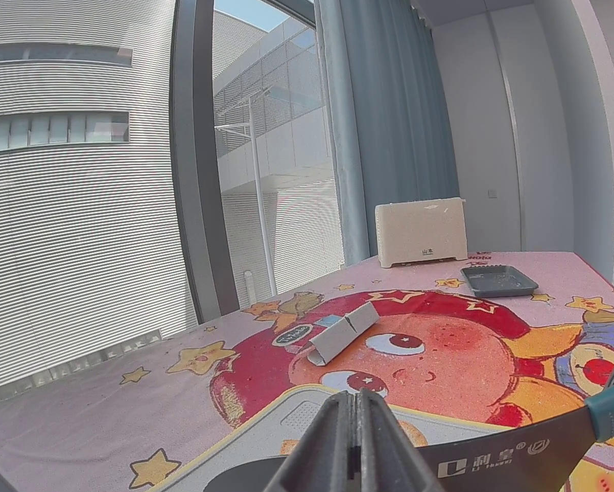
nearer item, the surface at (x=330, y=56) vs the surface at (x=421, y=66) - The surface at (x=330, y=56)
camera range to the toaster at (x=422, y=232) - 0.63m
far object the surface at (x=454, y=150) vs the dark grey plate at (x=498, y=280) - The surface at (x=454, y=150)
